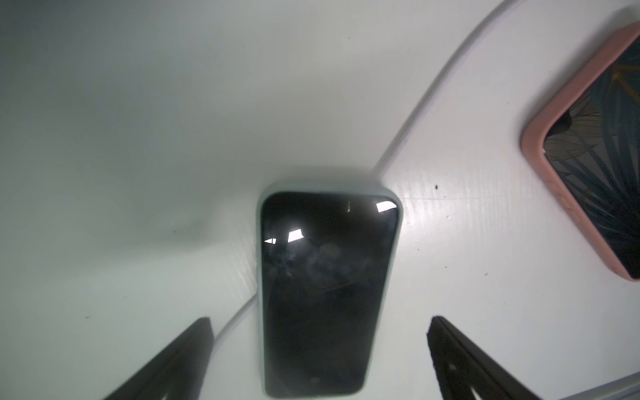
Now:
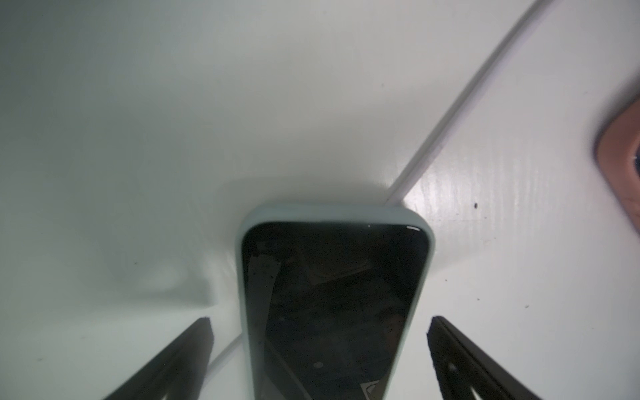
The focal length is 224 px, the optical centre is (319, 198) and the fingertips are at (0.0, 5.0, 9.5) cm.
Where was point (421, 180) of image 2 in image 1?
[394, 166]
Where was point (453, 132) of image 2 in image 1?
[415, 130]
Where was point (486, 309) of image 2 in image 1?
[452, 277]
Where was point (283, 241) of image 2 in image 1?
[291, 210]
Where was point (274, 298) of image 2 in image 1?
[283, 256]
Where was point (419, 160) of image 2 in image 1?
[392, 149]
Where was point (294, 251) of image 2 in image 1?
[299, 219]
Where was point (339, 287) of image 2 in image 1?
[332, 247]
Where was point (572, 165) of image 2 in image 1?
[506, 155]
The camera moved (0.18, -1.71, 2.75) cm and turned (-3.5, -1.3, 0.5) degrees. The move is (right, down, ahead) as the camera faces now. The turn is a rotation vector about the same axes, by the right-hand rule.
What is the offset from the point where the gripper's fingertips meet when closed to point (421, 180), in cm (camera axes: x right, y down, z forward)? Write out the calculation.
Match in image 1: (394, 166)
Lens distortion: small
Corrected for the turn = (394, 166) rotated by (3.5, 1.3, -0.5) degrees = (400, 151)
Parallax in y = 151 - 180 = -29 px
Pixels from centre = 151 - 198 = -47 px
Depth = (focal length * move down - pixels from centre * move ahead) / parallax = (224 * (-1.71) - (-47) * 2.75) / (-29) = (-383.04 - (-129.25)) / (-29) = -253.79 / (-29) = 8.8 cm
Right of the camera = (x - centre x) * depth / focal length = (421 - 319) * 8.8 / 224 = 4.0 cm
Down from the camera = (y - centre y) * depth / focal length = (180 - 198) * 8.8 / 224 = -0.7 cm
From the fingertips = (right, down, depth) - fingertips = (4.0, -0.7, 8.8) - (0.0, 5.0, 9.5) = (4.0, -5.7, -0.7) cm
If I closed now, would that point be between the fingertips? no
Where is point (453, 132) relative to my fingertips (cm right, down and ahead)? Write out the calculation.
Match in image 1: (415, 130)
Lens distortion: small
Corrected for the turn = (415, 130) rotated by (3.5, 1.3, -0.5) degrees = (423, 113)
Parallax in x = 423 - 453 = -30 px
Pixels from centre = 423 - 319 = 104 px
Depth = (focal length * move right - pixels from centre * move ahead) / parallax = (224 * 0.18 - 104 * 2.75) / (-30) = (40.32 - 286) / (-30) = -245.68 / (-30) = 8.2 cm
Right of the camera = (x - centre x) * depth / focal length = (453 - 319) * 8.2 / 224 = 4.9 cm
Down from the camera = (y - centre y) * depth / focal length = (132 - 198) * 8.2 / 224 = -2.4 cm
From the fingertips = (right, down, depth) - fingertips = (4.9, -2.4, 8.2) - (0.0, 5.0, 9.5) = (4.9, -7.4, -1.3) cm
If I closed now, would that point be between the fingertips? no
